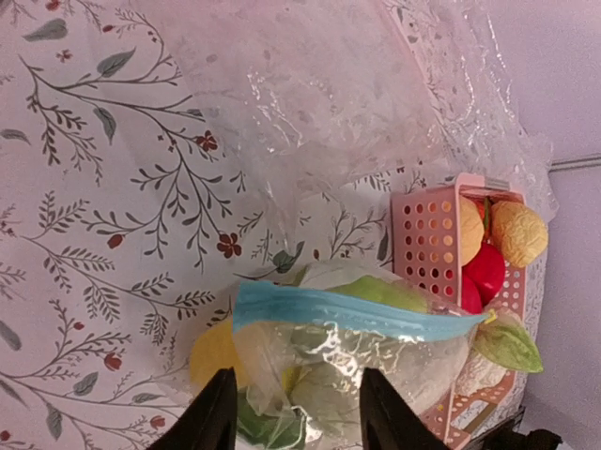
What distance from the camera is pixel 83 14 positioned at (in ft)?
0.532

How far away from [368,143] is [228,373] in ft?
0.872

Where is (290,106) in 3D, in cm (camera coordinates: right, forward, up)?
(-0.6, 25.6, 9.6)

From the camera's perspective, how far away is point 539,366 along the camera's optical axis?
21.6cm

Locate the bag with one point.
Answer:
[376,361]

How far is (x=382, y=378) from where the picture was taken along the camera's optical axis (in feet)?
0.273

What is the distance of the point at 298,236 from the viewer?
0.837 feet

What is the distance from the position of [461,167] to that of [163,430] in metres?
0.463

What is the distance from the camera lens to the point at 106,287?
17.5cm

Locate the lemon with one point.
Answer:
(213, 352)

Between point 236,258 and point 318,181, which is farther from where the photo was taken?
point 318,181

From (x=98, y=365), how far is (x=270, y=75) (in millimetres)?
254

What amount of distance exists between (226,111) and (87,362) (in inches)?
7.95

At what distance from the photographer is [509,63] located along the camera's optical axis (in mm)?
498

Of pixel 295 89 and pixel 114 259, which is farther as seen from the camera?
pixel 295 89

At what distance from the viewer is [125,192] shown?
0.184 metres

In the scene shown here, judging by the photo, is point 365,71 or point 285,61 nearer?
point 285,61

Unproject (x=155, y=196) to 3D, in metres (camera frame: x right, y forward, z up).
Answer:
(-0.093, 0.196, 0.016)

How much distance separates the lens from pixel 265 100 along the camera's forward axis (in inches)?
9.60

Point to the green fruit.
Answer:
(376,290)
